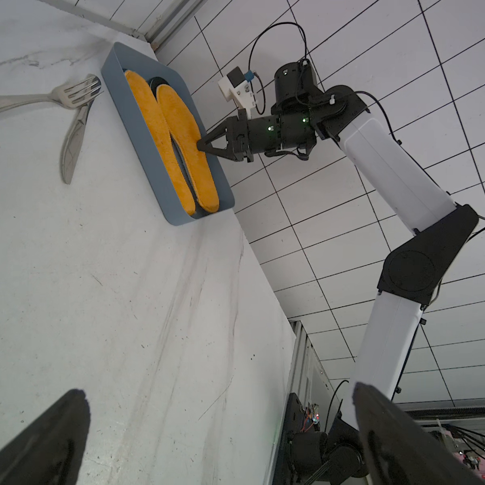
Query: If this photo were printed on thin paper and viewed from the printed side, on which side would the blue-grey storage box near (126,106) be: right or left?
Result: Left
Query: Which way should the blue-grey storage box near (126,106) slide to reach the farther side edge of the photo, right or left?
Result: Right
